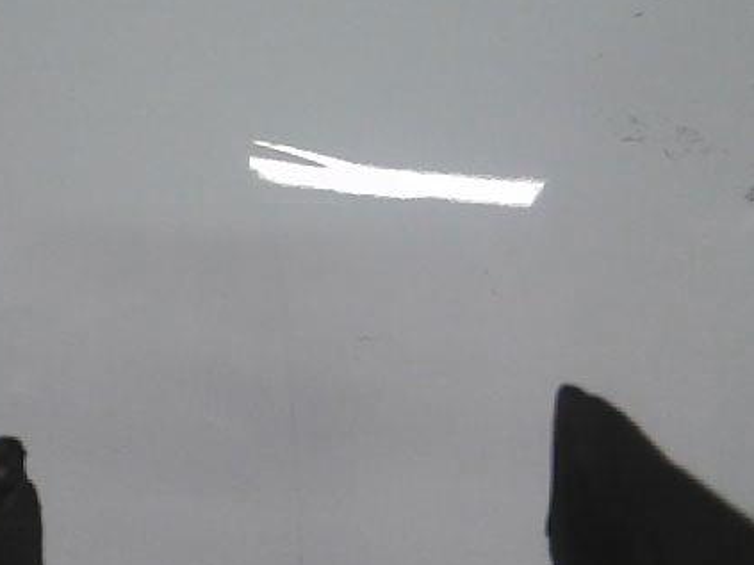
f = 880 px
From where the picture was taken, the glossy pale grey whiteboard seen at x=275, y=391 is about thirty-five centimetres away.
